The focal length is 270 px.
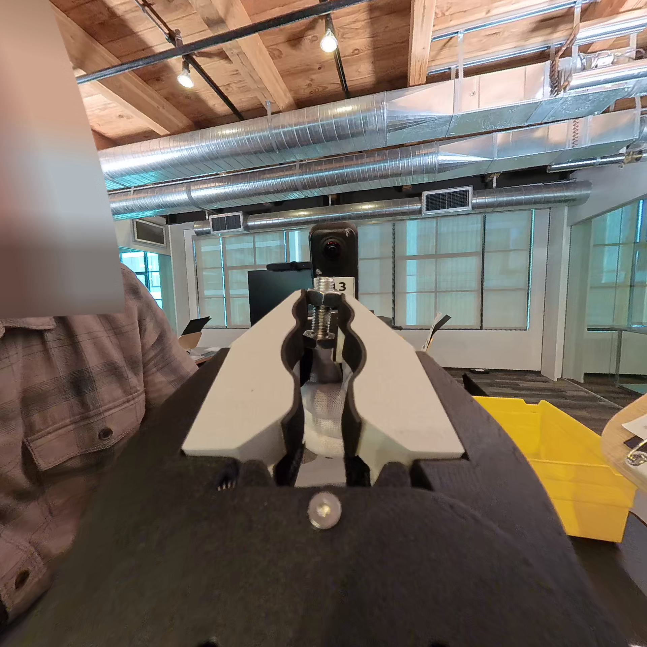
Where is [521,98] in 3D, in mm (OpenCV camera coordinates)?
(1502, -1703, 2055)

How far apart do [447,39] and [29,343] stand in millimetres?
3267

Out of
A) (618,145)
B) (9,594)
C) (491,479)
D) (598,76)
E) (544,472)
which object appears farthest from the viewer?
(618,145)

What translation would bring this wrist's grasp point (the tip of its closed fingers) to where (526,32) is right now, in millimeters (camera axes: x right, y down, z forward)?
(1612, -2290, 2000)

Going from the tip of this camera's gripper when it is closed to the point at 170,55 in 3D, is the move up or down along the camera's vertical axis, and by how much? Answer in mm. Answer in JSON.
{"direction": "up", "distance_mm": 1725}

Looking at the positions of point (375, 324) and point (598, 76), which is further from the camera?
point (598, 76)

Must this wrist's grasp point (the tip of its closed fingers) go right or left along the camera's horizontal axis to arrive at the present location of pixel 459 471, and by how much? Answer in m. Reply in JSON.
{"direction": "right", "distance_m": 0.029}

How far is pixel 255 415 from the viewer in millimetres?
71

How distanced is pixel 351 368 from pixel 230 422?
5.4 centimetres

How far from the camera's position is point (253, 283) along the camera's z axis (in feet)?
14.16

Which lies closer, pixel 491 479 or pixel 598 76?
pixel 491 479

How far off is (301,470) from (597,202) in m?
5.14

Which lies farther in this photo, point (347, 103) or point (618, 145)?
point (618, 145)

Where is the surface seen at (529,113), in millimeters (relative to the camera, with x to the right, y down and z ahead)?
(1637, -1669, 2153)

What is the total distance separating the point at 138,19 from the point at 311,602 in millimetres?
3281

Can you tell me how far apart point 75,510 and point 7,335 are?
20.9cm

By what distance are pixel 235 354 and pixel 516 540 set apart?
8.3 centimetres

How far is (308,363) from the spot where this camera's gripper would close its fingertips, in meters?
0.08

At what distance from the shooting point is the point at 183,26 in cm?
204.2

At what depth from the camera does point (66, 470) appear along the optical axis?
29.3cm

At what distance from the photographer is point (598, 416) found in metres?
3.05

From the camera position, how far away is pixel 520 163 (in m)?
2.82

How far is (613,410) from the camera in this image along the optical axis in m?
3.19

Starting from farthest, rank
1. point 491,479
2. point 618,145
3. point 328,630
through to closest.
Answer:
point 618,145, point 491,479, point 328,630

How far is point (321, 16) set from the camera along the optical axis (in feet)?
6.53

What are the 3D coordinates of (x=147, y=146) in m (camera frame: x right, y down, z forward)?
(-1.841, -1.851, 2.832)

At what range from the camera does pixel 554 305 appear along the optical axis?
14.217 ft
